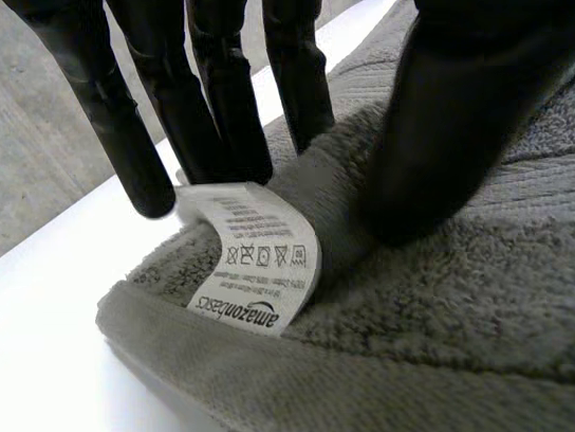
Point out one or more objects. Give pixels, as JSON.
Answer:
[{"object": "white care label", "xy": [255, 266]}]

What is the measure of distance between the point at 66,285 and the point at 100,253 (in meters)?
0.033

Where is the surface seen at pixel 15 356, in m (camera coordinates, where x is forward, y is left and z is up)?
(0.242, 0.162, -0.084)

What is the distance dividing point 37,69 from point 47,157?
9.7cm

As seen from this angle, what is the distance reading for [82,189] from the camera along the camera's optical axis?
49.0 cm

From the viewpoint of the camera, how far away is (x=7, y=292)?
0.335 metres

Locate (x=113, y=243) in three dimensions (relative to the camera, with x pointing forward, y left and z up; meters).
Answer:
(0.321, 0.136, -0.021)

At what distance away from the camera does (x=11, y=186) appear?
440 millimetres

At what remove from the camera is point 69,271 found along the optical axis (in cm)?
31.2

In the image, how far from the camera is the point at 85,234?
0.369 meters

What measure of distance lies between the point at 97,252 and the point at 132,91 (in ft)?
0.944

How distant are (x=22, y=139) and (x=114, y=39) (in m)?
0.166

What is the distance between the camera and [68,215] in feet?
1.484

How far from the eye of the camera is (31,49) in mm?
451

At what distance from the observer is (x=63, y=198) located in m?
0.475
